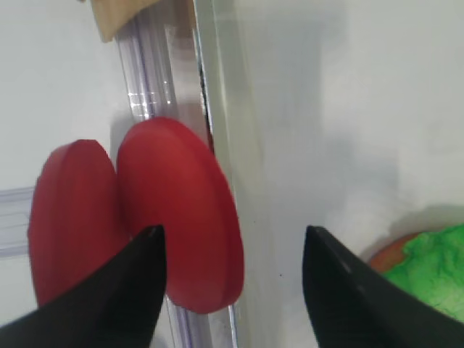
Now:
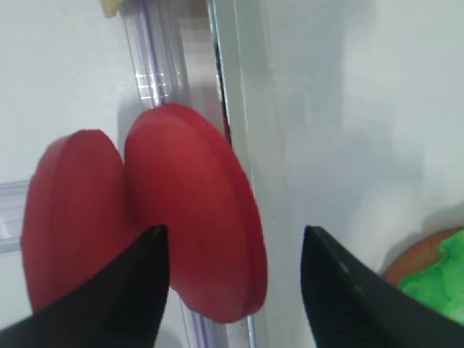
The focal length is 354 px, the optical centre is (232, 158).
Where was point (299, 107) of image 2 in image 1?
[276, 122]
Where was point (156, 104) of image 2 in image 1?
[147, 117]
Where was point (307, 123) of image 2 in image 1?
[283, 136]
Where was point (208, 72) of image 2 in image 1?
[193, 91]
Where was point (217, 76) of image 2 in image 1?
[202, 94]
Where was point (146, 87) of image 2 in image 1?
[138, 105]
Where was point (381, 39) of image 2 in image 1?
[347, 62]
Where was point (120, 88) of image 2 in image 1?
[114, 104]
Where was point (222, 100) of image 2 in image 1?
[205, 114]
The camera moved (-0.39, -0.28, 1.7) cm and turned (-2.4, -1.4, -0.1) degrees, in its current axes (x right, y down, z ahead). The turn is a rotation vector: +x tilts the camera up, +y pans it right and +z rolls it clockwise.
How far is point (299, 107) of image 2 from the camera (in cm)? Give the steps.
Same point in image 1: (276, 122)
Lens distortion: small
With the camera's turn undone = (276, 122) rotated by (2.4, 1.4, 0.1) degrees = (285, 107)
Parallax in x = 285 − 299 = -14 px
Pixels from centre = 285 − 232 = 53 px
Depth = (focal length × move right − pixels from centre × move ahead) ÷ parallax = (354 × (-0.39) − 53 × 1.7) ÷ (-14) = (-138.06 − 90.1) ÷ (-14) = -228.16 ÷ (-14) = 16.3 cm
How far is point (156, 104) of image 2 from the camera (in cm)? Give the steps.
Same point in image 1: (147, 117)
Lens distortion: small
With the camera's turn undone = (147, 117) rotated by (2.4, 1.4, 0.1) degrees = (156, 102)
Parallax in y = 102 − 104 = -2 px, too small to triangulate
Depth by eye ≈ 16.2 cm
